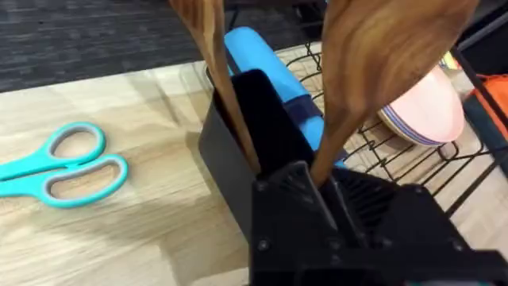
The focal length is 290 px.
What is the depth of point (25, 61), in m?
1.17
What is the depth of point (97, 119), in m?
0.29
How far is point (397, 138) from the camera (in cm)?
46.5
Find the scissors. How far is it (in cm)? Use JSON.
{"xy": [20, 183], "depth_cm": 23.4}
